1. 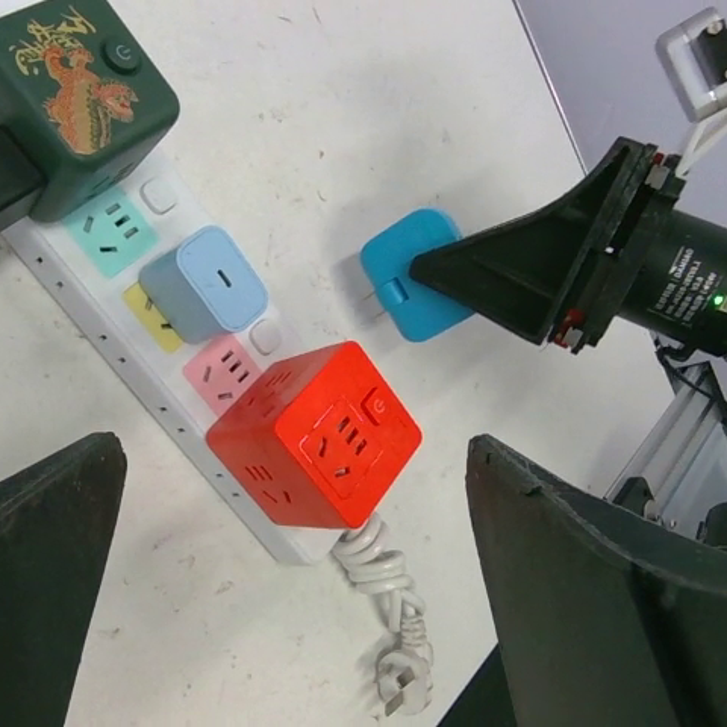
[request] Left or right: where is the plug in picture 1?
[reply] left
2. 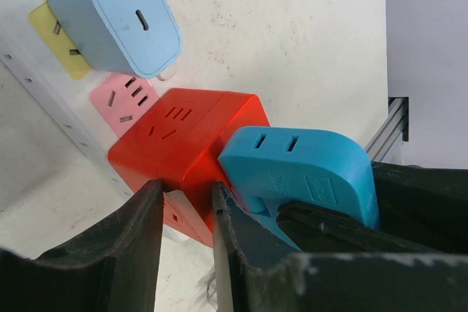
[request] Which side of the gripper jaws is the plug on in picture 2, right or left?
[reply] left
